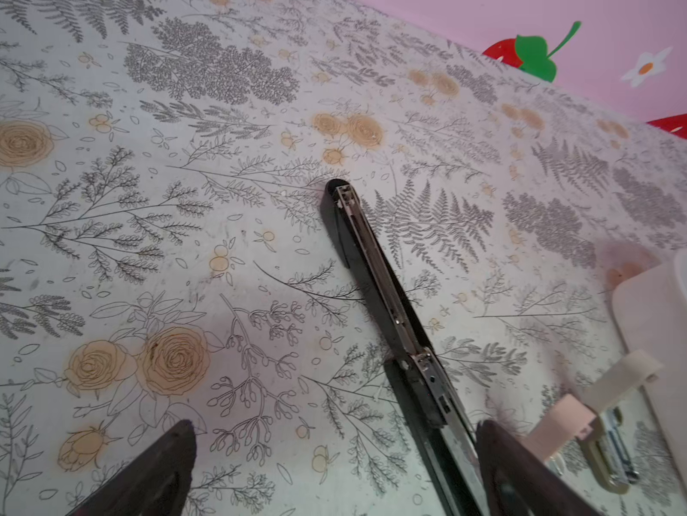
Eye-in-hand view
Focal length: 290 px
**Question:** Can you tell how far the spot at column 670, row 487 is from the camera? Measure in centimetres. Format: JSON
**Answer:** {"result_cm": 24.7}

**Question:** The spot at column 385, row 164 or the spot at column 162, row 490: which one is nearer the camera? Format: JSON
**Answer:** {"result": "spot at column 162, row 490"}

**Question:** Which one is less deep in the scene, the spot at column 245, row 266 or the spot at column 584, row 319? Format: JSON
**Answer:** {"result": "spot at column 245, row 266"}

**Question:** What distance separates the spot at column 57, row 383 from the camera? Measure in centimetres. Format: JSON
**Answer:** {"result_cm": 15.4}

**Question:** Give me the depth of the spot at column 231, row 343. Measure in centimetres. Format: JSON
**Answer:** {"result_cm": 18.9}

